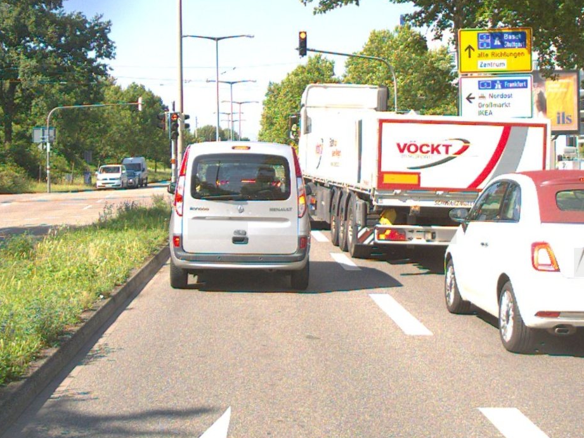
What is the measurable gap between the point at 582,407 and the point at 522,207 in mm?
2736

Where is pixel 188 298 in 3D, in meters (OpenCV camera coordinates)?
(-1.20, 0.87, 11.80)

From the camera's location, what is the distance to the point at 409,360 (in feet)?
27.1

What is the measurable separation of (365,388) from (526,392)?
109 cm

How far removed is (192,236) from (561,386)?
17.9ft

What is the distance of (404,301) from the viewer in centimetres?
1166

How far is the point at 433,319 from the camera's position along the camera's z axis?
407 inches

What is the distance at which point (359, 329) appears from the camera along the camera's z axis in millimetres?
9720

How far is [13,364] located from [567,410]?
354 cm

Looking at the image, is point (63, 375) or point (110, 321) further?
point (110, 321)

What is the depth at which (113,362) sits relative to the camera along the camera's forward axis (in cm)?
798

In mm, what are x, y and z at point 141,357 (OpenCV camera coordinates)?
(-1191, 1040, 8131)

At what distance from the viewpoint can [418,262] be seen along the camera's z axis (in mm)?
16547

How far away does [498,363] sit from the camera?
26.5 ft

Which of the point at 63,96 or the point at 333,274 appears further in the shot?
the point at 63,96

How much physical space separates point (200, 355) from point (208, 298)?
354 cm

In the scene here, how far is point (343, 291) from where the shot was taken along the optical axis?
12.7 m

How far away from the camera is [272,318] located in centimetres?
1024

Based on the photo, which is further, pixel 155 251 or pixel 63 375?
pixel 155 251

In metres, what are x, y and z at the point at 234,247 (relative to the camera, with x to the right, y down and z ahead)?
(-0.68, 0.33, 12.25)

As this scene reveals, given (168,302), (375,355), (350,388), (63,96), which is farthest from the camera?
(63,96)

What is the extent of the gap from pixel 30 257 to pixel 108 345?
547 cm

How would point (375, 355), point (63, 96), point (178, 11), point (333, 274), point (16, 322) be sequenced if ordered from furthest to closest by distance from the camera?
1. point (63, 96)
2. point (178, 11)
3. point (333, 274)
4. point (375, 355)
5. point (16, 322)
